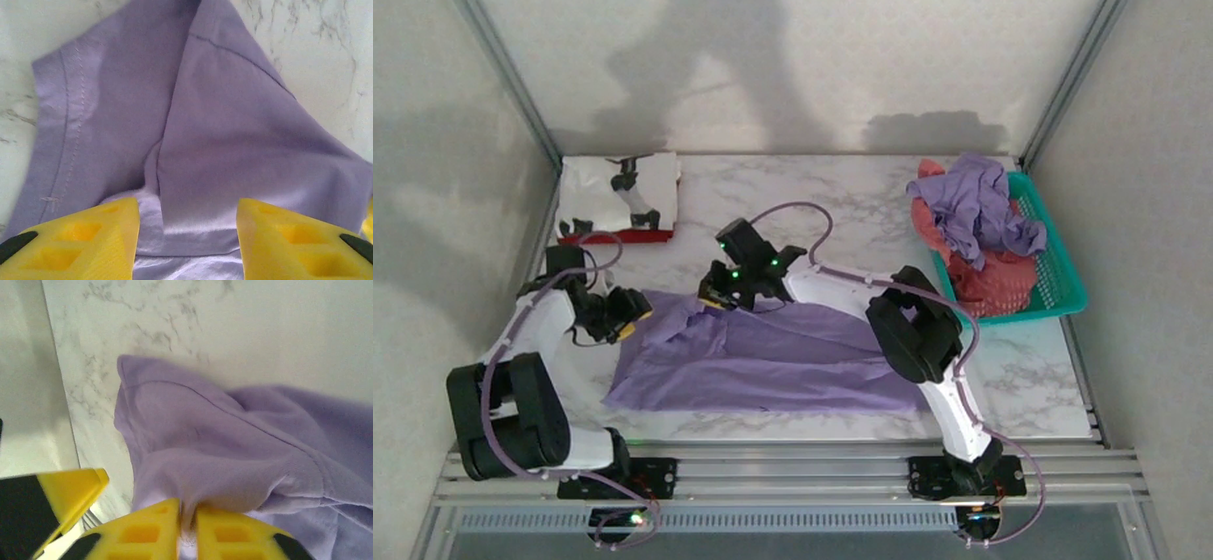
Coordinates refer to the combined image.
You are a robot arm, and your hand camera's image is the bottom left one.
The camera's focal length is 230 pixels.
The fingertips would come level with the lavender t-shirt located at (233, 449) after a forward move of 4.9 centimeters.
With the gripper as reference, the lavender t-shirt located at (233, 449) sits to the right.
